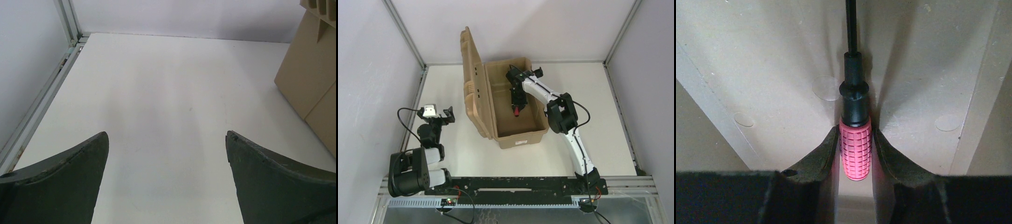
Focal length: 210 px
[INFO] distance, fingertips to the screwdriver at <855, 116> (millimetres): 30
